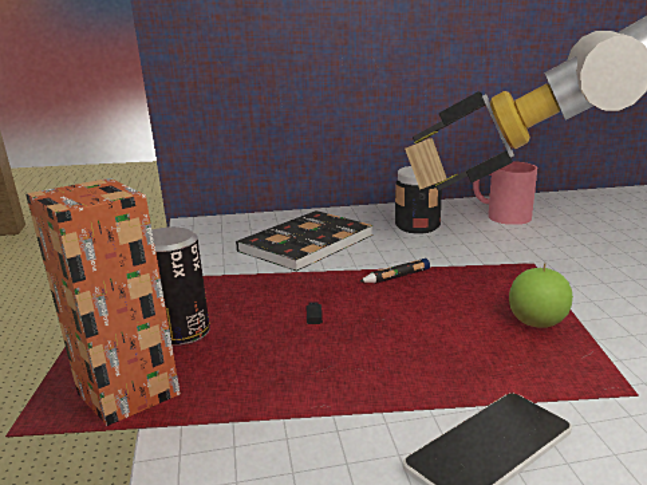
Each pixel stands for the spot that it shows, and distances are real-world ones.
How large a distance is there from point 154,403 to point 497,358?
36.1 centimetres

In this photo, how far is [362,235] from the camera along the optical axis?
1033 millimetres

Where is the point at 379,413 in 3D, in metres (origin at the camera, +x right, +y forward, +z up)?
(0.054, 0.602, -0.166)

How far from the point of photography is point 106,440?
6.437 ft

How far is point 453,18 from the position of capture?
3.734 ft

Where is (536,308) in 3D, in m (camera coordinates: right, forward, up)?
(0.245, 0.706, -0.076)

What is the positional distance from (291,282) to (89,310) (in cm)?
35.9

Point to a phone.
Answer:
[486, 450]

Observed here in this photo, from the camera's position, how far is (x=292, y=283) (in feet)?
2.90

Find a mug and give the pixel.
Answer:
(511, 193)

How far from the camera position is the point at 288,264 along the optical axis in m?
0.94

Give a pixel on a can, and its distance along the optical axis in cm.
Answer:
[181,284], 71.0 cm

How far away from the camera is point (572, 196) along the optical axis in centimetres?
122.3

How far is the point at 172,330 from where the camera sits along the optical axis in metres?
0.73

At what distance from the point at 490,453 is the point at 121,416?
0.34 metres

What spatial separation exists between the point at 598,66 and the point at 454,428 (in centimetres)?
47.6

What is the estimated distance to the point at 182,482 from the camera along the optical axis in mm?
529

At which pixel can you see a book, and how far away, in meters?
(304,240), 0.991 meters
